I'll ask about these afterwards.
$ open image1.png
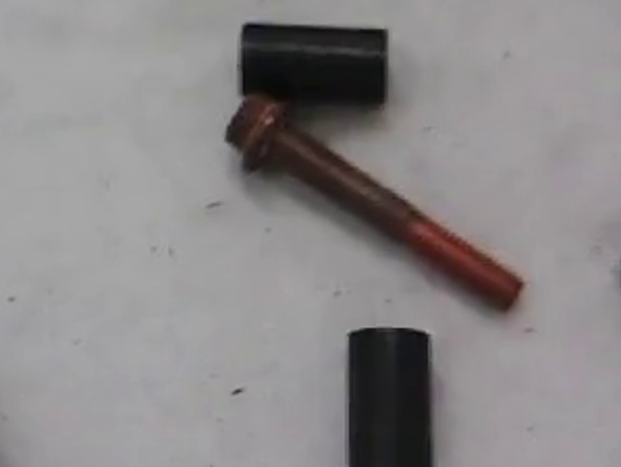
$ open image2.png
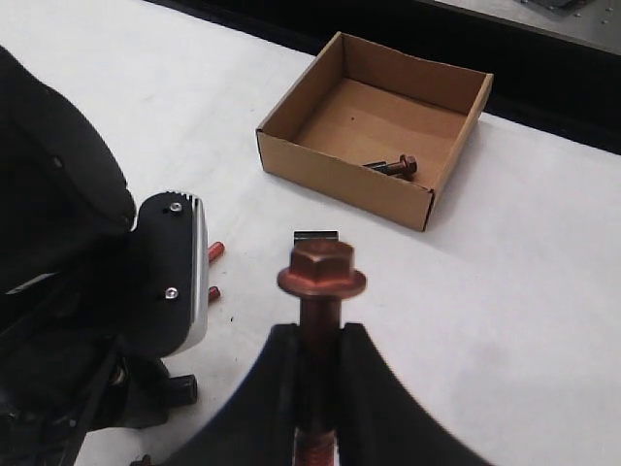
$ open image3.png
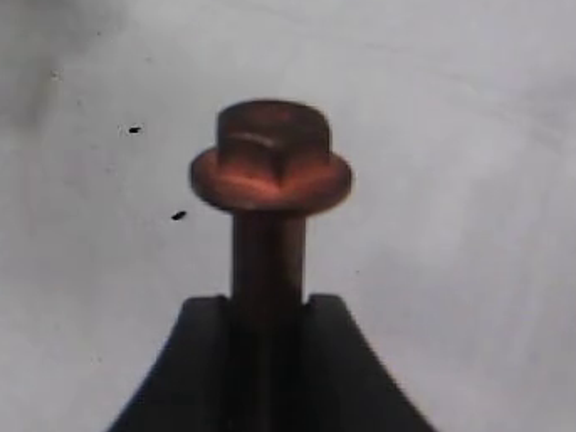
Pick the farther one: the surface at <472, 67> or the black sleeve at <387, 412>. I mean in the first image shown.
the surface at <472, 67>

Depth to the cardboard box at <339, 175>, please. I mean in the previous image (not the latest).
35.6 centimeters

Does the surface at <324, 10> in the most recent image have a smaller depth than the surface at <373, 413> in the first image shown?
no

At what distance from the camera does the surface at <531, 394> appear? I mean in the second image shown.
29.6 centimeters

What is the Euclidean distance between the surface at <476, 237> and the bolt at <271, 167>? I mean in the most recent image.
16.1 centimeters

